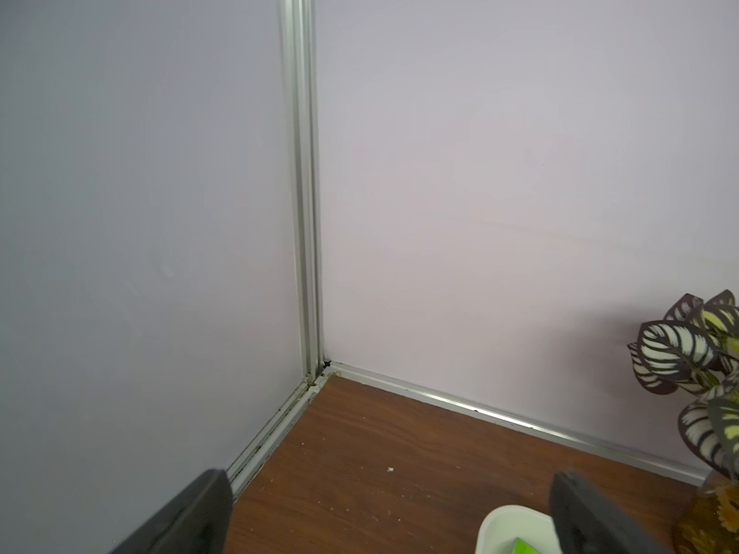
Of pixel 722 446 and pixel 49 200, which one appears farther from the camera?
pixel 49 200

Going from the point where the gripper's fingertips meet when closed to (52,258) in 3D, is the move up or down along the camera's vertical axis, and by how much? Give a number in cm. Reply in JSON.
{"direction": "up", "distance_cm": 6.9}

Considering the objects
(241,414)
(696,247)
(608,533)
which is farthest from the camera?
(241,414)

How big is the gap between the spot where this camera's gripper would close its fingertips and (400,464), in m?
0.372

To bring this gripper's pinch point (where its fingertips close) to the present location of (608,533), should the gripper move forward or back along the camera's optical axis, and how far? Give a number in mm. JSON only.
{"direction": "back", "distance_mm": 32}

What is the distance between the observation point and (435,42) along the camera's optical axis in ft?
1.246

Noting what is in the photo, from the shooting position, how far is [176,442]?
36.1 centimetres

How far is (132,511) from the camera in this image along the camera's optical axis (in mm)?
323

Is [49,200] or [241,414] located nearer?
[49,200]

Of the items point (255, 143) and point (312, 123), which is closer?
point (255, 143)

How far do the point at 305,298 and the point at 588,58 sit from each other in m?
0.477

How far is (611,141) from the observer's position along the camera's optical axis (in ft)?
1.109

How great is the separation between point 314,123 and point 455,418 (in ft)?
1.542

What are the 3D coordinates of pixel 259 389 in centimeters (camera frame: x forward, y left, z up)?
(48.2, 16.5, -16.3)

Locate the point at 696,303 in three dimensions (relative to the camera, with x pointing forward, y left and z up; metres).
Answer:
(0.244, -0.285, -0.021)

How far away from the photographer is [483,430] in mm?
463

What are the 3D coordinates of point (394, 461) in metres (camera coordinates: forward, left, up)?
(0.416, -0.036, -0.241)

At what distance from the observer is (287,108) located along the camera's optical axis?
0.442 m

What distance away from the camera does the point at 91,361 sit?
27.5cm

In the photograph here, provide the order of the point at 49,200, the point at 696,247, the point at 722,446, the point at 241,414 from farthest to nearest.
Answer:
the point at 241,414, the point at 696,247, the point at 49,200, the point at 722,446

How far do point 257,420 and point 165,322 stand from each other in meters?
0.227

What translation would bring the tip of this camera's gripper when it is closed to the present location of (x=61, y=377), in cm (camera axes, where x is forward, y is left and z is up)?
(16.8, 24.6, -1.6)

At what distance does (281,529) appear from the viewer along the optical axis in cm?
34.2

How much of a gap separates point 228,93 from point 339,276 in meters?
0.269

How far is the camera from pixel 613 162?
34.3 cm

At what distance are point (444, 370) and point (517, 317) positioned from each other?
6.03 inches

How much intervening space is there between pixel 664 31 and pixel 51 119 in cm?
52.4
